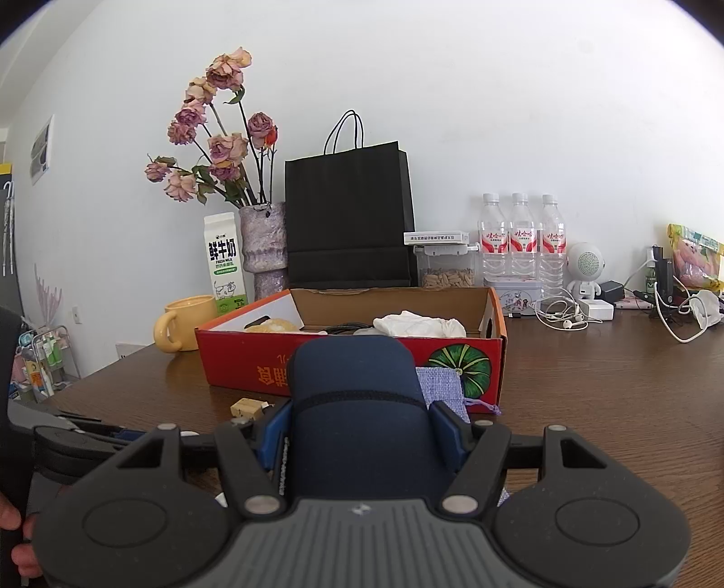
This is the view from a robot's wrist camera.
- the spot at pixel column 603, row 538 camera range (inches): 1.5
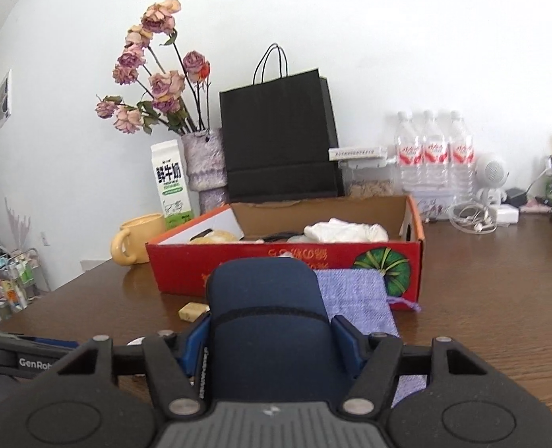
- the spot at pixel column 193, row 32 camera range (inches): 28.4
